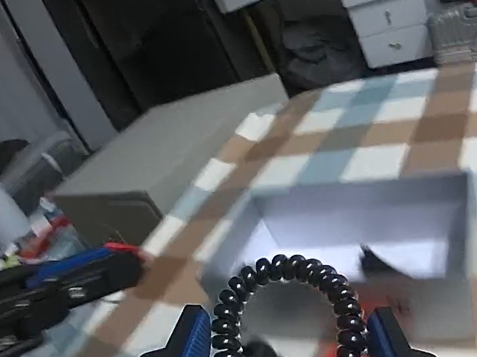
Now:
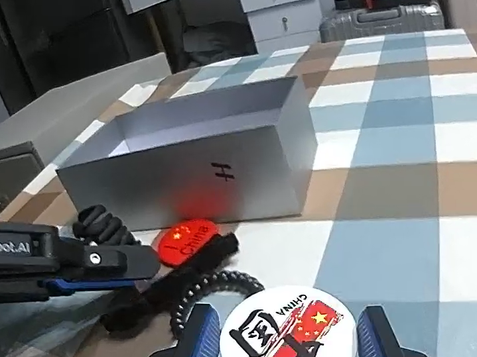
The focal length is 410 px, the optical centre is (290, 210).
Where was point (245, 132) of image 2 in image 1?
[430, 278]
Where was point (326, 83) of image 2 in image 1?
[470, 133]
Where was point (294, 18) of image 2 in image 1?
[397, 12]
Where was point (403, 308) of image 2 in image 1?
out of view
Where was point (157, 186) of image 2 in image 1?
[319, 310]
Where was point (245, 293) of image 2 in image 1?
out of view
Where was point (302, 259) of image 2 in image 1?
out of view
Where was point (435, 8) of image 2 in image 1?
out of view
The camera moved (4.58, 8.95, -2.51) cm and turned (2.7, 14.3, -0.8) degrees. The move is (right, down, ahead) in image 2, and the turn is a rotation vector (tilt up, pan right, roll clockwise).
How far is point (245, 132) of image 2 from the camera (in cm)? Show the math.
Match in image 1: (430, 278)
Lens distortion: too large to triangulate
Estimated depth ~ 23.2 cm
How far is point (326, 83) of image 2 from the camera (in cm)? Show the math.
Match in image 1: (470, 133)
Lens distortion: too large to triangulate
Estimated depth ~ 46.4 cm
